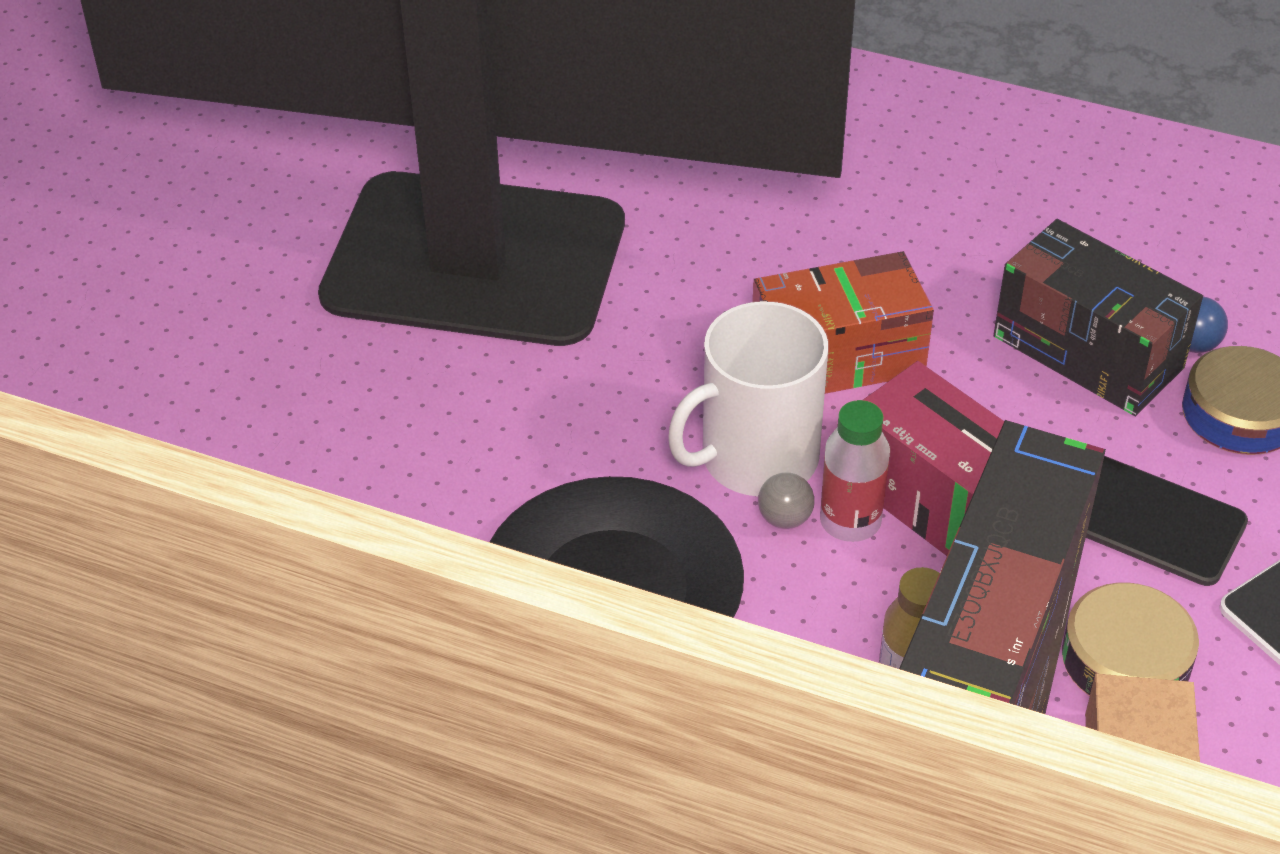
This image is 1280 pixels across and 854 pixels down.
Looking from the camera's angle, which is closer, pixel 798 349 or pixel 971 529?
pixel 971 529

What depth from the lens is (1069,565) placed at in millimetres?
1119

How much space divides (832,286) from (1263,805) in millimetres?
910

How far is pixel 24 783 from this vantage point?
984 mm

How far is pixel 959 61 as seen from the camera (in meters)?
3.109

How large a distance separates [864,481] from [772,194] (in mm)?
380

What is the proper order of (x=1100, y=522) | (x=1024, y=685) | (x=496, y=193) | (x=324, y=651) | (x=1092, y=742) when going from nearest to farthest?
(x=1092, y=742) < (x=324, y=651) < (x=1024, y=685) < (x=1100, y=522) < (x=496, y=193)

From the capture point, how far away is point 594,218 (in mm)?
1685

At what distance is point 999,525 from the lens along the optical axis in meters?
1.087

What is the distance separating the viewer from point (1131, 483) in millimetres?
1488

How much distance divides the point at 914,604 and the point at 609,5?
1.571ft

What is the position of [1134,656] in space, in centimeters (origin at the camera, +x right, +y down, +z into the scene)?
(32.0, 14.8, 135.1)

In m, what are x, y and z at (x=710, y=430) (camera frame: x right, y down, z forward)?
(0.050, 0.002, 1.478)

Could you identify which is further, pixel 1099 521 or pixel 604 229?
pixel 604 229

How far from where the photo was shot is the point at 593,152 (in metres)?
1.758

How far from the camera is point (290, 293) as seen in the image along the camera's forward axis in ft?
5.390

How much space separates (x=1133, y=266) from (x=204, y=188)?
75.3 centimetres
